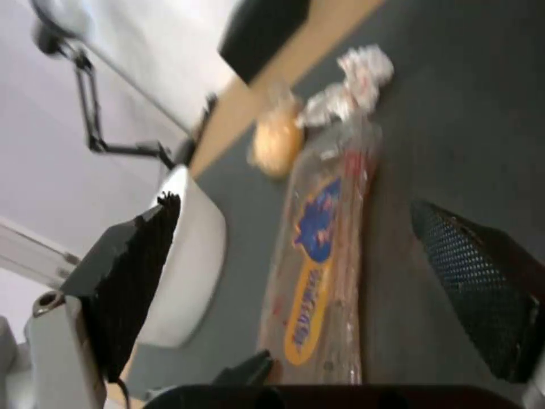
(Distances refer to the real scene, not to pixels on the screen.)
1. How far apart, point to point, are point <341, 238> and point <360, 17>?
roughly 28.5 cm
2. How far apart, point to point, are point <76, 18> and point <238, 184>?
roughly 52.5 cm
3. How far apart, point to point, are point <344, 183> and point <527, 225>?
roughly 12.2 cm
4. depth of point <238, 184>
Maybe 46.9 cm.
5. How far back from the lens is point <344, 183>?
Roughly 24.3 cm from the viewpoint.
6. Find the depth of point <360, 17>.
The camera is 39.0 cm from point <360, 17>.
